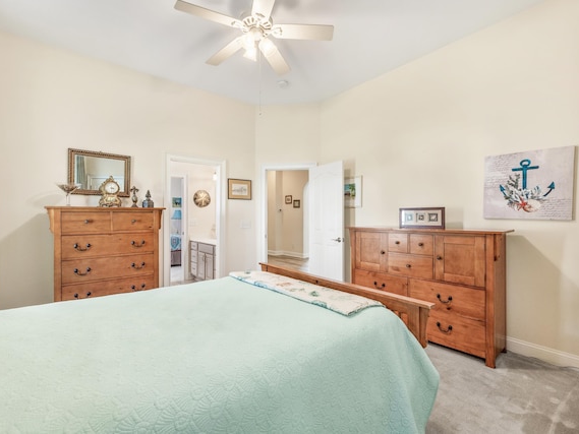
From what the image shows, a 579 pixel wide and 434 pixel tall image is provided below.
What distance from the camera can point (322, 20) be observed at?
2.65 metres

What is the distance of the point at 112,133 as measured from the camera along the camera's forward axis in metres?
3.35

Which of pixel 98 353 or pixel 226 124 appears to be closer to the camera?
pixel 98 353

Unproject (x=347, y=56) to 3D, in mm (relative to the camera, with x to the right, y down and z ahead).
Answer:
(657, -1830, 3254)

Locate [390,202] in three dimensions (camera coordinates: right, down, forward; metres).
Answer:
(1.28, -0.18, 3.66)

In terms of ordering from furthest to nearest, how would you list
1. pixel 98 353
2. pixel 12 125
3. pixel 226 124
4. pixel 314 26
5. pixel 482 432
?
1. pixel 226 124
2. pixel 12 125
3. pixel 314 26
4. pixel 482 432
5. pixel 98 353

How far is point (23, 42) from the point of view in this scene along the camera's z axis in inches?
112

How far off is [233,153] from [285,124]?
0.98 meters

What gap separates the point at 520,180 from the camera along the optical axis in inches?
104

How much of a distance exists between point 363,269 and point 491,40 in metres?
2.64

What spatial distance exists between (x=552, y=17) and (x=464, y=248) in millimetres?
2099

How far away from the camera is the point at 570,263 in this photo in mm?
2390

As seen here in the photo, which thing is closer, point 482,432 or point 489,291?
point 482,432

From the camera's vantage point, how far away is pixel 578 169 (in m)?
2.36

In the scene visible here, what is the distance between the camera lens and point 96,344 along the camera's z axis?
114cm

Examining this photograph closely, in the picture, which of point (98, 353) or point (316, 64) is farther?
point (316, 64)

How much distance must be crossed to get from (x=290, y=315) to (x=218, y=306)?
441 mm

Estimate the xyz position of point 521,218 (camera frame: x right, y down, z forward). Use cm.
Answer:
(211, 1, 264)

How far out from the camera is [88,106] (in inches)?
126

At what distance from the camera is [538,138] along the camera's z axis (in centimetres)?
255

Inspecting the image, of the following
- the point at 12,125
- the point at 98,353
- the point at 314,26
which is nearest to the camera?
the point at 98,353

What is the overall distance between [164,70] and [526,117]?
3.94m

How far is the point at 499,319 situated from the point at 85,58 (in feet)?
16.5
